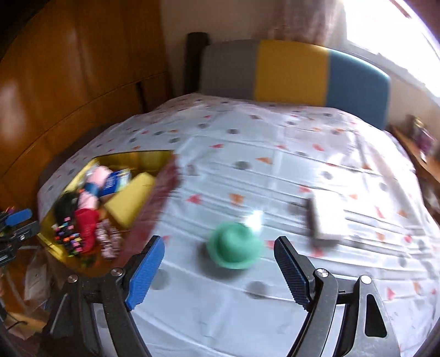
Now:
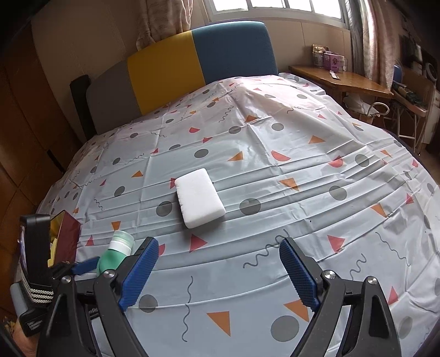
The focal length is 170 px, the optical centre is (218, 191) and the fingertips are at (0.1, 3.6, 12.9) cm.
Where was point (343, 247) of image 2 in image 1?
[392, 299]
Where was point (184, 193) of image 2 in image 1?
[321, 207]
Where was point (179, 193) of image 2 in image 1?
[316, 204]
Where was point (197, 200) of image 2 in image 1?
[330, 218]
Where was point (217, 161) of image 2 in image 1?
[339, 190]
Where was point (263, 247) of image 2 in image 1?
[358, 276]
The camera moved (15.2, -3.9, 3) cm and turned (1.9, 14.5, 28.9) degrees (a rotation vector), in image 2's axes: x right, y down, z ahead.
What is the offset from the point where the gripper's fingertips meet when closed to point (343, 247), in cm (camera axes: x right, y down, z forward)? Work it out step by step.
In image 1: (392, 299)
Lens distortion: too large to triangulate
Depth ≈ 16.2 cm
Right of the camera ≈ 15.7 cm
Down from the camera ≈ 7.1 cm
From the fingertips = (right, down, depth) − fingertips = (15.7, 7.1, 16.2) − (0.1, 3.6, 12.9) = (15.6, 3.5, 3.3) cm
Between the fingers? no
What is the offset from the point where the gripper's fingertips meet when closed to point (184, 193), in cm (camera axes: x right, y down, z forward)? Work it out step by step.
In image 1: (321, 207)
Lens distortion: too large to triangulate
Depth ≈ 25.4 cm
Right of the camera = (x − centre x) × depth ÷ focal length = (184 − 218) × 25.4 ÷ 170 = -5.1 cm
Down from the camera = (y − centre y) × depth ÷ focal length = (193 − 191) × 25.4 ÷ 170 = 0.3 cm
From the fingertips = (right, down, depth) − fingertips = (-5.1, 0.3, 25.4) − (0.1, 3.6, 12.9) = (-5.2, -3.3, 12.5) cm
Between the fingers? no
